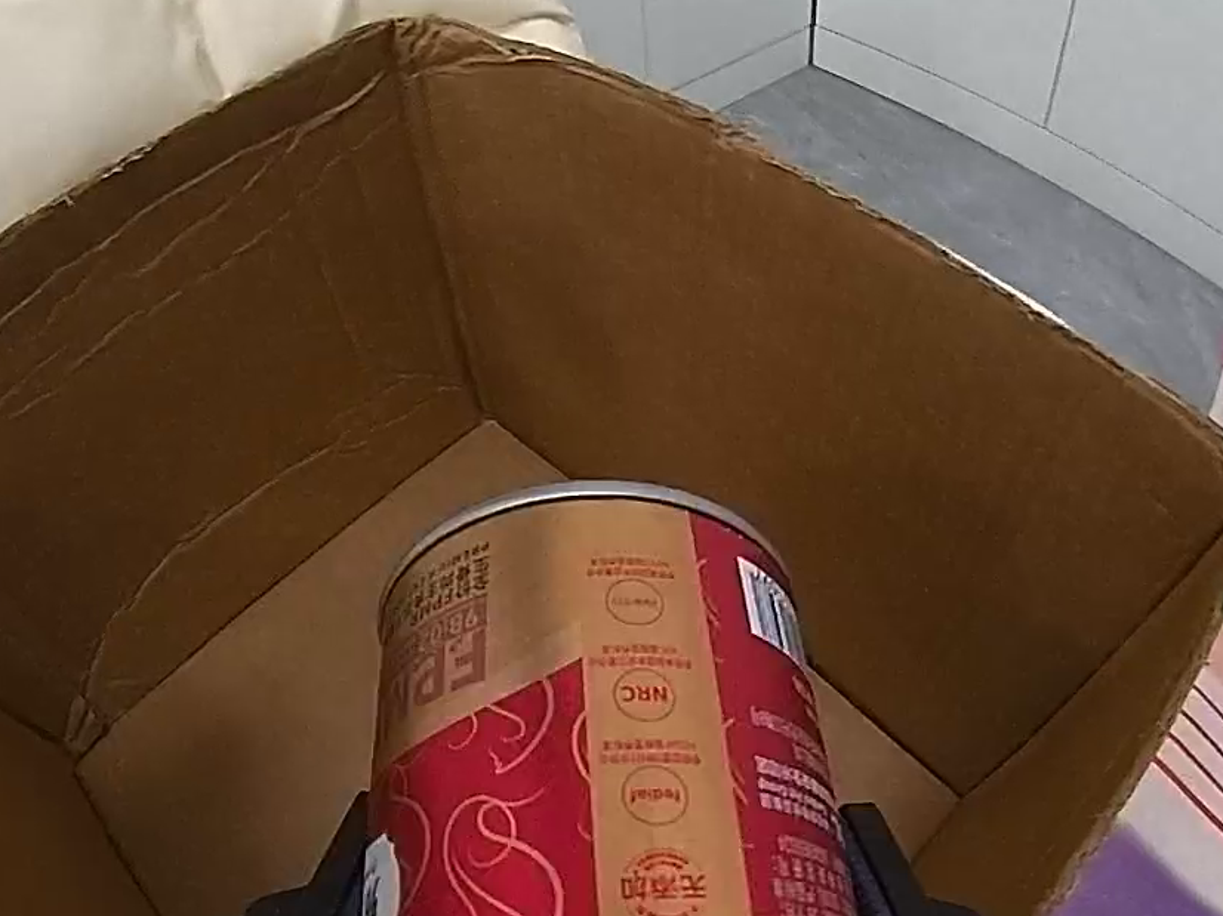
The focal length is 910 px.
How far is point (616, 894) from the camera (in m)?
0.073
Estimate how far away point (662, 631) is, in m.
0.089
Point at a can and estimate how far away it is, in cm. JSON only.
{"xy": [606, 876], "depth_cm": 7.4}
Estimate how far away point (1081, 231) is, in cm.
107.9
